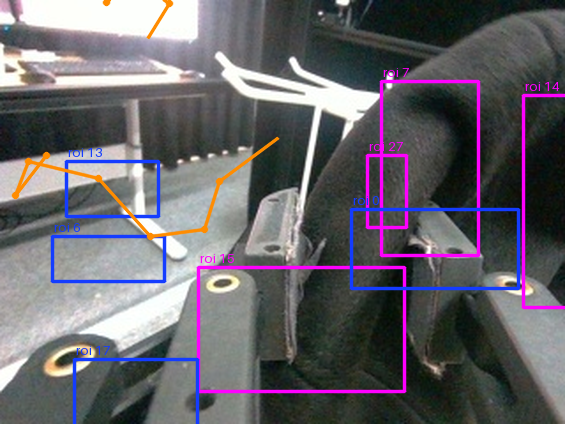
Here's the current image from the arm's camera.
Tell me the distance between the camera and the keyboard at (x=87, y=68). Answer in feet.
About 4.1 ft.
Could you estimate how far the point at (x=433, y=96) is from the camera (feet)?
Depth: 0.3 ft.
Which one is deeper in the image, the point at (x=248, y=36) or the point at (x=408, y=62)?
The point at (x=248, y=36) is more distant.
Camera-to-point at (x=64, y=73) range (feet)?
I'd estimate 3.7 ft.
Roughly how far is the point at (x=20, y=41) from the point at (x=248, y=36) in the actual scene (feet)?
My estimate is 4.1 ft.
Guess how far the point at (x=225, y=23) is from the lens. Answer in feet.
Maybe 7.1 ft.
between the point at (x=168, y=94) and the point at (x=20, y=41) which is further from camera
The point at (x=20, y=41) is more distant.
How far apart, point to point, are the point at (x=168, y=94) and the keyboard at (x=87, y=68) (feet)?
They're about 1.1 ft apart.
